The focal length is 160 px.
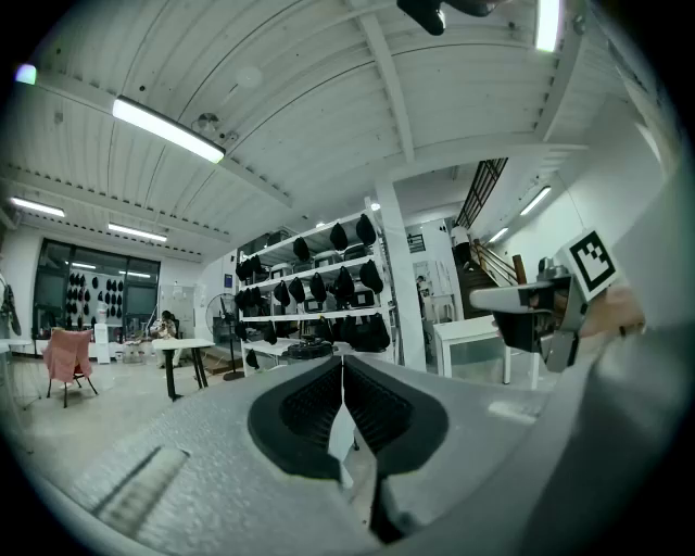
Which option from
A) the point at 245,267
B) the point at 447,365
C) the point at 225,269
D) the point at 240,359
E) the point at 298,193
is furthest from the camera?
the point at 225,269

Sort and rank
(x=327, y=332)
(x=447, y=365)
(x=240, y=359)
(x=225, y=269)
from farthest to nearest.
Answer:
(x=225, y=269) > (x=240, y=359) > (x=327, y=332) > (x=447, y=365)

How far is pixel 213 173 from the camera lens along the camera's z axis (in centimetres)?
164.9

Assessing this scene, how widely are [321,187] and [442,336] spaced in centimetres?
245.5

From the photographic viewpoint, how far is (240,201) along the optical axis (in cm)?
234.8

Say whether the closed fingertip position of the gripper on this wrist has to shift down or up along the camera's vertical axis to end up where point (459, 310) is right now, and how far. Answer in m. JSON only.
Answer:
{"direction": "down", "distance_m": 0.658}

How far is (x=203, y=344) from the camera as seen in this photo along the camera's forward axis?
151.5 centimetres

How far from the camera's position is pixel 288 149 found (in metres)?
1.610

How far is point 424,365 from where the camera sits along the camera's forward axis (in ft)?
4.554

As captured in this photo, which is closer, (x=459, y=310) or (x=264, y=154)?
(x=264, y=154)

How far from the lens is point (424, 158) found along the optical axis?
1.676 meters

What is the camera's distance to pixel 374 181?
201.6 cm

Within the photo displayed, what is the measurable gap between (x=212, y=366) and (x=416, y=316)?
11.797ft

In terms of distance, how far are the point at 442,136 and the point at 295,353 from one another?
8.754 ft

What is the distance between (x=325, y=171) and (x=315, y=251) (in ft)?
3.759

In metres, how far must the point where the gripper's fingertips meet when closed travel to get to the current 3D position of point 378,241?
1.275

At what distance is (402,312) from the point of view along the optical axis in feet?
5.126

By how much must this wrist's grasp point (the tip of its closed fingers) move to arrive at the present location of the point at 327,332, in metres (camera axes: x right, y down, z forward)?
(-0.134, 0.433, 1.243)

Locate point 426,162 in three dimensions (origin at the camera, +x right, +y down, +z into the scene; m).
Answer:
(1.045, -1.416, 1.673)

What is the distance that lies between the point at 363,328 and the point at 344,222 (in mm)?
959

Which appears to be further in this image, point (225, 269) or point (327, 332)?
point (225, 269)

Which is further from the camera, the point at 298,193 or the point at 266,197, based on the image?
the point at 298,193

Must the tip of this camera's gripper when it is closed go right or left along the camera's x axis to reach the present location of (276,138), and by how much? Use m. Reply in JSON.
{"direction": "left", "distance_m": 0.735}

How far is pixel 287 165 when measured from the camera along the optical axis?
1.856m

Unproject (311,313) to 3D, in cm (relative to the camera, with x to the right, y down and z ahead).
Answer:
(-33.5, 40.4, 173.0)

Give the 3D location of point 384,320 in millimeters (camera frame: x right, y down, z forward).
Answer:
(318, 336, 1177)

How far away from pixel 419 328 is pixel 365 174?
2.025 meters
